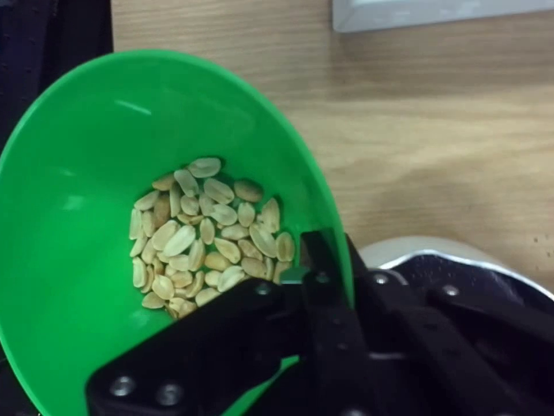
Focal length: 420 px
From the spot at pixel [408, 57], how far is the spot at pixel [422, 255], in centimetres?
Approximately 15.0 centimetres
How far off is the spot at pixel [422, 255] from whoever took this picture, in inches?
Approximately 9.4 inches
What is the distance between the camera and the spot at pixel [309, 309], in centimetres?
Approximately 10.6 centimetres
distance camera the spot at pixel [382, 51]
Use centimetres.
Approximately 30.9 centimetres
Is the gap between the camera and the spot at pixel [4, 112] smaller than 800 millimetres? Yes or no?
Yes
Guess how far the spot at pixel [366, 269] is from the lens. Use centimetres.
Approximately 13.8 centimetres
